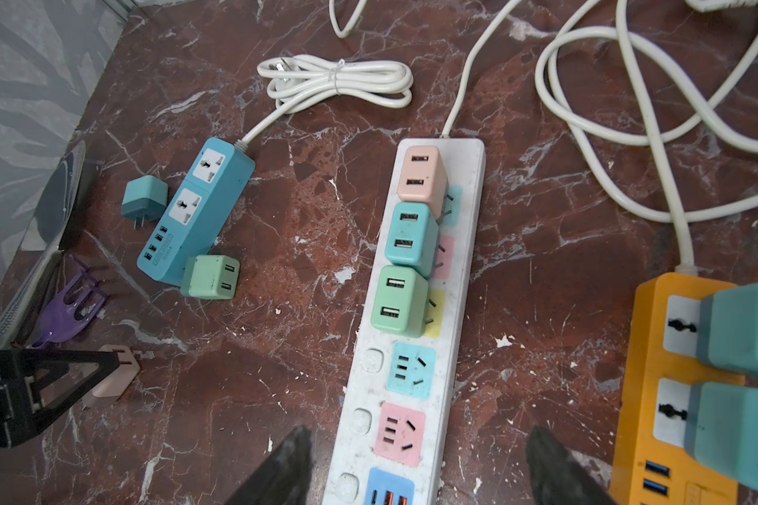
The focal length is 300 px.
**Question:** Would you say the orange power strip at (x=674, y=495) or the white power strip at (x=383, y=349) is farther from the gripper's fingertips?
**Answer:** the orange power strip

**Question:** To be at the white power strip at (x=383, y=349), must the teal charger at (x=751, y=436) go farther from the camera or closer to it?
**Answer:** farther

**Question:** left or right: which way does the teal charger go to reach the white power strip at (x=383, y=349)?
**Answer:** left

**Question:** If the white power strip at (x=383, y=349) were slid to the teal charger, which way would it move in the image, down or up?
**Answer:** down

